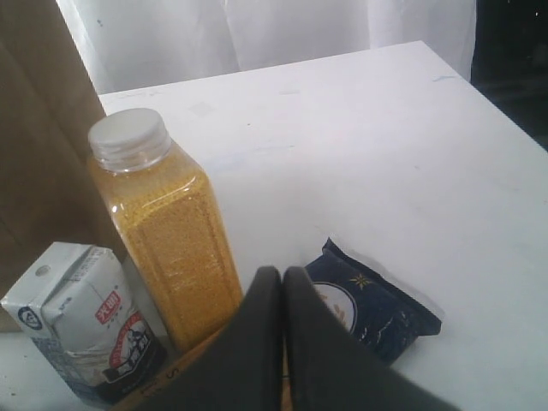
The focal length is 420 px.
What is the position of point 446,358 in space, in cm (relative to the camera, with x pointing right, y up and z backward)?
(10.4, -10.2, -25.4)

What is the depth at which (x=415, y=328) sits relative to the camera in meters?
0.252

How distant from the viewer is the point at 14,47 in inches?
9.89

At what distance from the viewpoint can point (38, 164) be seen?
277mm

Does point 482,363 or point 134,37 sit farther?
point 134,37

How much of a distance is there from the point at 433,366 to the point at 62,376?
0.216m

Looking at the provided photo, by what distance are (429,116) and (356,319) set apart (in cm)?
31.2

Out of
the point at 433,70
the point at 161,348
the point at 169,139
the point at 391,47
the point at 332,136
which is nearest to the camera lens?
the point at 169,139

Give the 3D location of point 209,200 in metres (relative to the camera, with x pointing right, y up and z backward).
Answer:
(-0.035, -0.008, -0.232)

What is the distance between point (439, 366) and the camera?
0.251 meters

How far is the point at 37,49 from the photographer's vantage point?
0.266 m

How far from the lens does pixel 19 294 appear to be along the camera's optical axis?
218 mm

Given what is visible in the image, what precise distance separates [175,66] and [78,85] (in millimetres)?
499

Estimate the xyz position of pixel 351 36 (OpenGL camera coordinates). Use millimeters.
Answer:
(140, 269, -758)

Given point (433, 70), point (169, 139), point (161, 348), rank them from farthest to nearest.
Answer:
point (433, 70) → point (161, 348) → point (169, 139)

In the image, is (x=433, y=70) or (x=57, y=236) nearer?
(x=57, y=236)

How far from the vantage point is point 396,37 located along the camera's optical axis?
762 millimetres

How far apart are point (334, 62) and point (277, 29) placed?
14.0cm

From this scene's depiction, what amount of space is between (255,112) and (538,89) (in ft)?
4.569

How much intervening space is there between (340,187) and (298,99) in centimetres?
21.1

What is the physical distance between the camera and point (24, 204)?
274 mm

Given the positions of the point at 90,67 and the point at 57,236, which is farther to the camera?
the point at 90,67

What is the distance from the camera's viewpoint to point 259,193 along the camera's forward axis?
0.418 m
